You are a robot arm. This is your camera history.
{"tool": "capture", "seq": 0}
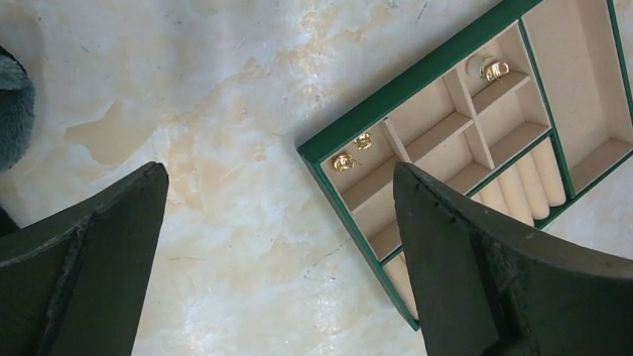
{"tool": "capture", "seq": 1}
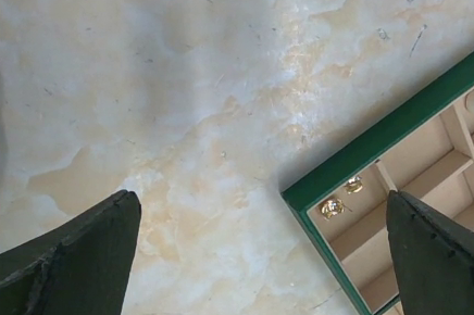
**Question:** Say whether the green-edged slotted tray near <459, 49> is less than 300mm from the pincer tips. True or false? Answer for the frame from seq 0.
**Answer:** True.

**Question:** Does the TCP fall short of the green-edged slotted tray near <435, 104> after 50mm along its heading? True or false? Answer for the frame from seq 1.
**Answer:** True.

